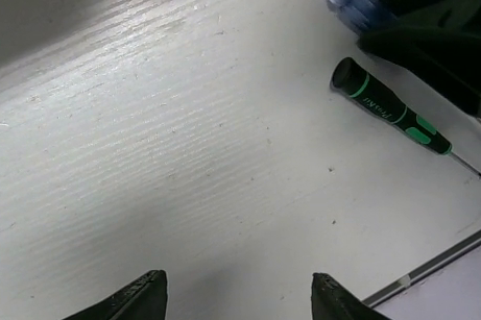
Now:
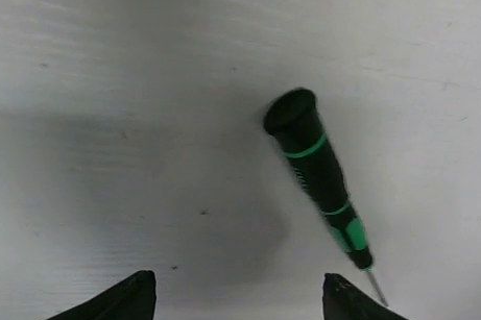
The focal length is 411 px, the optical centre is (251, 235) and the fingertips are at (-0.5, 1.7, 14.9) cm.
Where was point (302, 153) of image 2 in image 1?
[361, 89]
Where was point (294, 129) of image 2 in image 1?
[349, 79]
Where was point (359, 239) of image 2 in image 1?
[429, 126]
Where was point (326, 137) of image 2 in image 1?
[370, 74]
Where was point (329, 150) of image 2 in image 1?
[376, 81]
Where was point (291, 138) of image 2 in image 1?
[350, 85]
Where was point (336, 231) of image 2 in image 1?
[412, 130]
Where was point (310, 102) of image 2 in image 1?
[351, 62]
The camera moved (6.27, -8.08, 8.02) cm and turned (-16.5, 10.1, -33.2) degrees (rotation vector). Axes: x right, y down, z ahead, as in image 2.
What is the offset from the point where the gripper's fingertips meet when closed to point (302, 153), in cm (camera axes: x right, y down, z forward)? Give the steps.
Match in image 1: (361, 89)
Lens distortion: small
With the camera's turn undone = (361, 89) rotated by (16.5, -10.1, 33.2) degrees = (399, 31)
Disparity in y = 31 − 153 = -122 px
Pixels from centre = 31 − 235 = -204 px
Depth = (focal length × move down − pixels from centre × move ahead) / disparity = (411 × (-8.08) − (-204) × 8.02) / (-122) = (-3320.88 − (-1636.08)) / (-122) = -1684.8 / (-122) = 13.8 cm
Right of the camera = (x − centre x) × depth / focal length = (302 − 251) × 13.8 / 411 = 1.7 cm
Down from the camera = (y − centre y) × depth / focal length = (153 − 235) × 13.8 / 411 = -2.8 cm
Offset = (right, down, depth) − fingertips = (1.7, -2.8, 13.8) − (-0.5, 1.7, 14.9) = (2.2, -4.5, -1.1) cm
Between the fingers? no
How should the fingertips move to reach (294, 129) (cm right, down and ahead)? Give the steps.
Match in image 1: (349, 79)
Lens distortion: small
With the camera's turn undone = (349, 79) rotated by (16.5, -10.1, 33.2) degrees = (397, 13)
Disparity in y = 13 − 129 = -116 px
Pixels from centre = 13 − 235 = -222 px
Depth = (focal length × move down − pixels from centre × move ahead) / disparity = (411 × (-8.08) − (-222) × 8.02) / (-116) = (-3320.88 − (-1780.44)) / (-116) = -1540.44 / (-116) = 13.3 cm
Right of the camera = (x − centre x) × depth / focal length = (294 − 251) × 13.3 / 411 = 1.4 cm
Down from the camera = (y − centre y) × depth / focal length = (129 − 235) × 13.3 / 411 = -3.4 cm
Offset = (right, down, depth) − fingertips = (1.4, -3.4, 13.3) − (-0.5, 1.7, 14.9) = (1.9, -5.1, -1.6) cm
Between the fingers? no
